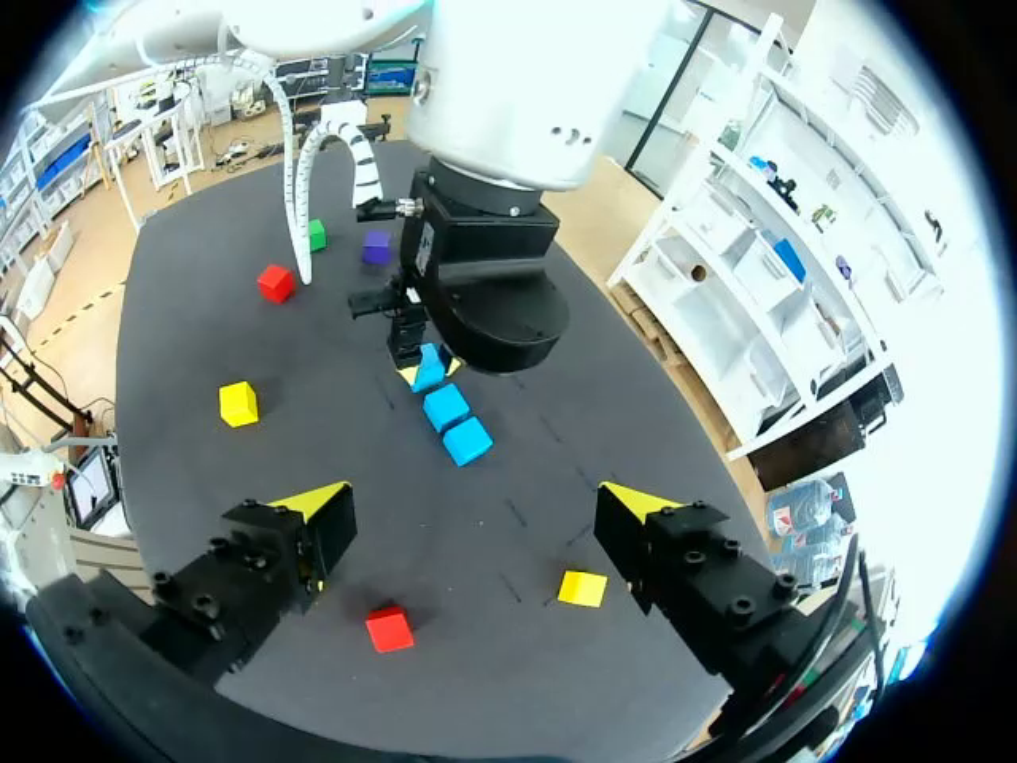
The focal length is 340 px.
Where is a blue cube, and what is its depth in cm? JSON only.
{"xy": [467, 441], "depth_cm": 28.7}
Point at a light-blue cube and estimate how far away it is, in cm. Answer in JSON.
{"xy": [447, 406], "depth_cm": 29.9}
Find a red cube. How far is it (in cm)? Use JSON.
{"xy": [390, 631], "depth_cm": 18.9}
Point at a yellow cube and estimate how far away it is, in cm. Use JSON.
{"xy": [239, 404], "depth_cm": 24.2}
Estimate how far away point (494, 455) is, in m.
0.317
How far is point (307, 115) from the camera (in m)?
1.716
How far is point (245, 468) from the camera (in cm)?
24.4
